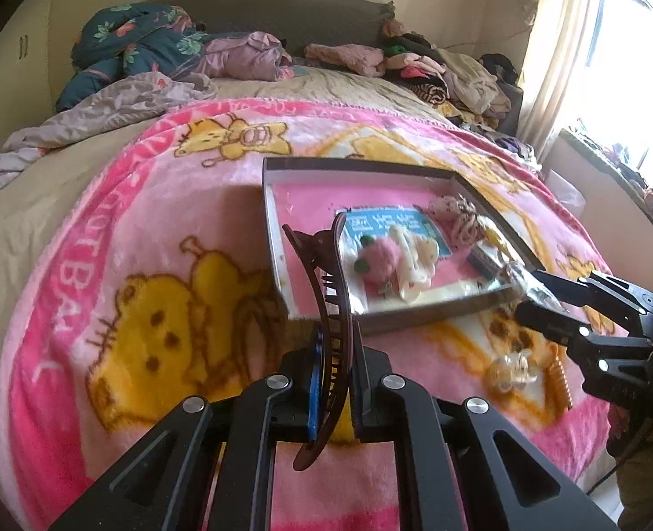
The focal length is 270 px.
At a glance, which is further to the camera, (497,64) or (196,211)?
(497,64)

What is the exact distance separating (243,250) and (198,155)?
234 mm

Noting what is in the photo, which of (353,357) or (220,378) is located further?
(220,378)

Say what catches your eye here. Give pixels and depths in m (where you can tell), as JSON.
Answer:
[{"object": "pink pompom", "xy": [374, 259], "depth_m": 0.224}, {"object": "blue sheet", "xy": [386, 222]}, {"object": "pink blanket", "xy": [158, 213], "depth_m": 0.262}]

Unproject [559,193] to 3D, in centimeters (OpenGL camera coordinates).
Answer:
(143.3, 44.6, -117.1)

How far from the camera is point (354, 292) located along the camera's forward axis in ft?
0.73

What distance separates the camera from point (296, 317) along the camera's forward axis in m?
0.16

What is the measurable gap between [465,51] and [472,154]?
1.88 m

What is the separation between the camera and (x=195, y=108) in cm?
45.5

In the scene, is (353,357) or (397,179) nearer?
(353,357)

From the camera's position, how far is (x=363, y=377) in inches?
3.21

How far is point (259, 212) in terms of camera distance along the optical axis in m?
0.29

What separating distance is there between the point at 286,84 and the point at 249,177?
815mm

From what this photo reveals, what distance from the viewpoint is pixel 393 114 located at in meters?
0.70

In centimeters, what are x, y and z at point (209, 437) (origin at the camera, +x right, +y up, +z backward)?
(-3.4, -4.9, -6.1)

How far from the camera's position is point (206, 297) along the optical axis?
204 mm

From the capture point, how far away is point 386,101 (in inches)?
35.82

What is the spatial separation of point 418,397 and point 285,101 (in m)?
0.69
